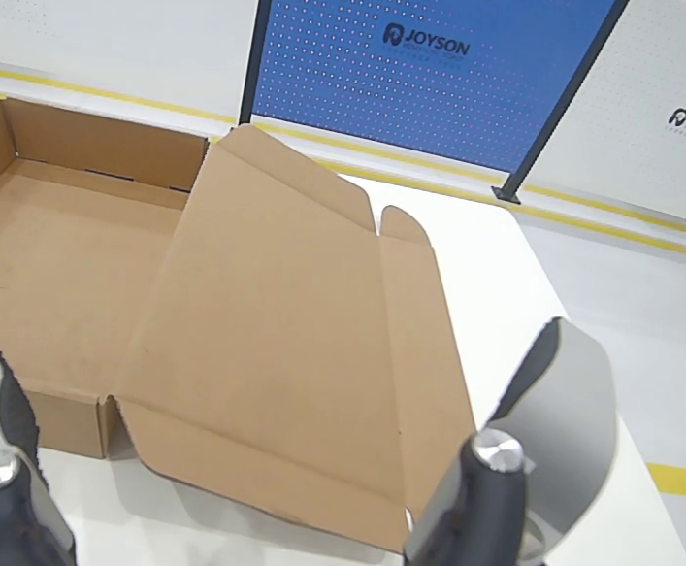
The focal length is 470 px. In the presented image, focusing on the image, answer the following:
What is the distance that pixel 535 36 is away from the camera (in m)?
2.294

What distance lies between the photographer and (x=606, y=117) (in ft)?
8.363

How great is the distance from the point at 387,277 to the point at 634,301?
2.173 meters

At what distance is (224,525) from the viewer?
260 millimetres

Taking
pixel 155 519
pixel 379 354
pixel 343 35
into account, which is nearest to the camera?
pixel 155 519

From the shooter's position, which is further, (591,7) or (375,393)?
(591,7)

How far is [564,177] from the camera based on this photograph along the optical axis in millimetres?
2762

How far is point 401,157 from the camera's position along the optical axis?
2.641 m

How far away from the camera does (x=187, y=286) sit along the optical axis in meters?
0.309

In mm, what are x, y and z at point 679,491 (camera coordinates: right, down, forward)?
(1023, 634, 1521)

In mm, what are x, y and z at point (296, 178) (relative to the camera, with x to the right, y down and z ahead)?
(-49, -110, 499)

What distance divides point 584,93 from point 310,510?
2699 millimetres

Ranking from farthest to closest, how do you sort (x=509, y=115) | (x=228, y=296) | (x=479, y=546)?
(x=509, y=115), (x=228, y=296), (x=479, y=546)

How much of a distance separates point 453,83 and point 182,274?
237.3cm

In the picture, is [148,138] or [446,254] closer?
[148,138]

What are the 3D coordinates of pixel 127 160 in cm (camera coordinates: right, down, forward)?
(-22.3, -13.0, 46.4)

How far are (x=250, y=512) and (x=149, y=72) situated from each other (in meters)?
2.478

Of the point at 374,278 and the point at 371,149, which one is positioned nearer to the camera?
the point at 374,278

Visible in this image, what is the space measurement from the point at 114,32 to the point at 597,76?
226.1cm

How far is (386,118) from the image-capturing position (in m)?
2.498

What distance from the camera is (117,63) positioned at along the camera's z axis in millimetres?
2203

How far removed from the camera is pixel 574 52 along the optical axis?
7.691 ft

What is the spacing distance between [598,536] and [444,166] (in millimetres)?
2506
